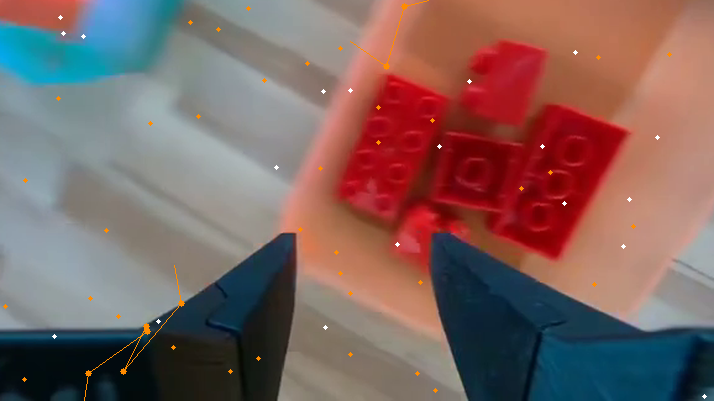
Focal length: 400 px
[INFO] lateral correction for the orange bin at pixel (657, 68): Right
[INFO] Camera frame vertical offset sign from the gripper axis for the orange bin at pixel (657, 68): Up
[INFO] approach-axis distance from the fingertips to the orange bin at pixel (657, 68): 9 centimetres
